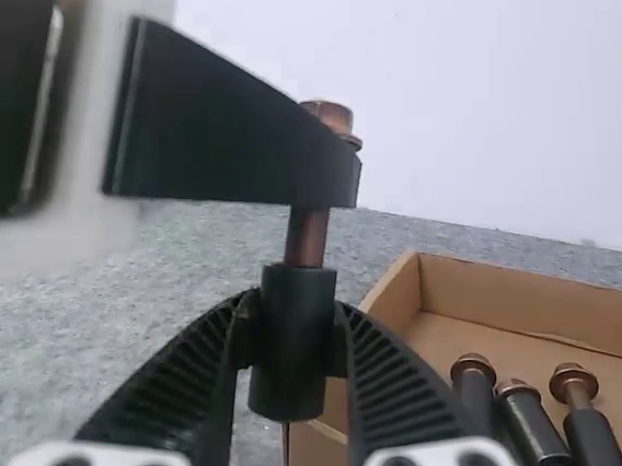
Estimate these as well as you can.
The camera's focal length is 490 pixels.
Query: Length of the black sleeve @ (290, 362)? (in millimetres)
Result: 35
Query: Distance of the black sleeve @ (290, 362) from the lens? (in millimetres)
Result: 114
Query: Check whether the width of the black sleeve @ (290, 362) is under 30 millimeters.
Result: Yes
